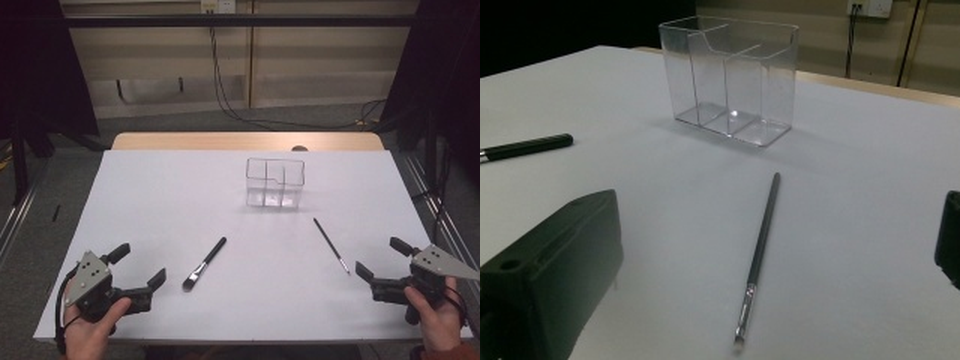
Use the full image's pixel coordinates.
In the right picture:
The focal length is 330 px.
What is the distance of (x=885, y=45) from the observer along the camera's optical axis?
1.276 meters

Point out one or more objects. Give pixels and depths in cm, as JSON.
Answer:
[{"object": "organiser", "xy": [731, 80], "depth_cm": 29.1}, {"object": "thin brush", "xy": [758, 254], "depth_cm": 20.1}]

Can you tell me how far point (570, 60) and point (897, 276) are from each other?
63.1 centimetres

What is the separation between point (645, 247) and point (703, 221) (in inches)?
1.69

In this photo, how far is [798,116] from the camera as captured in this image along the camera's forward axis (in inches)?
14.32

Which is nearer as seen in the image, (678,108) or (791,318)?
(791,318)

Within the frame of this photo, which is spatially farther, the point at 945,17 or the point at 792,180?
the point at 945,17

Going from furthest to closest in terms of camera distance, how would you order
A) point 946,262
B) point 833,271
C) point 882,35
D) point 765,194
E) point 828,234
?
point 882,35
point 765,194
point 828,234
point 833,271
point 946,262

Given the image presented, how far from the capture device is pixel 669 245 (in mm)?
218

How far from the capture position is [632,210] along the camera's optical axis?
0.251 m

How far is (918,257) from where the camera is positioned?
19.0 centimetres

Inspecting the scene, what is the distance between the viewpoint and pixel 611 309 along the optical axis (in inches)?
7.18

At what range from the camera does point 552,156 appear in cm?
32.7

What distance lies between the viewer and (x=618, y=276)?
0.200 m

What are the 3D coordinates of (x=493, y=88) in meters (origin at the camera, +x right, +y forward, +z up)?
(-0.334, 0.507, 0.136)

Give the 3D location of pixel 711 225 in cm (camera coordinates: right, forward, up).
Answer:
(-0.5, 23.0, -3.2)

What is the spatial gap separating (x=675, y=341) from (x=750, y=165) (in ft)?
0.534

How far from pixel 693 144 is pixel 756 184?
0.306 feet
